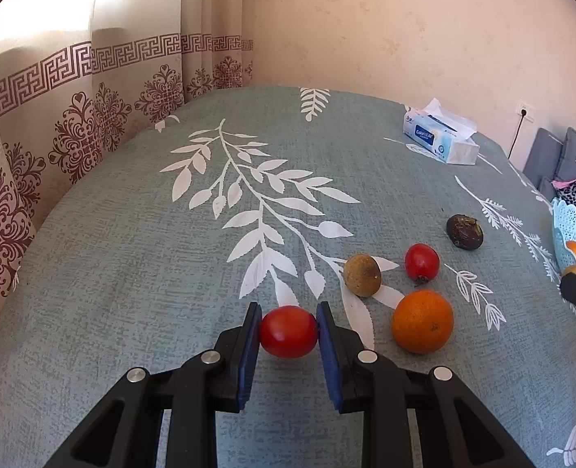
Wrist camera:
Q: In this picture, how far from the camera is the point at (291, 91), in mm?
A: 472 millimetres
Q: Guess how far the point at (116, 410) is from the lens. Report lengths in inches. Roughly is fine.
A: 2 inches
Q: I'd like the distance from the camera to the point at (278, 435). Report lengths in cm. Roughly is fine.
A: 9 centimetres
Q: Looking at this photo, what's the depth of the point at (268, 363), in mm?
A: 120 millimetres
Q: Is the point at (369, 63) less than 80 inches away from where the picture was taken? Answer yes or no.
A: yes
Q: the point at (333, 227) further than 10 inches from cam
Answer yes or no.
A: no
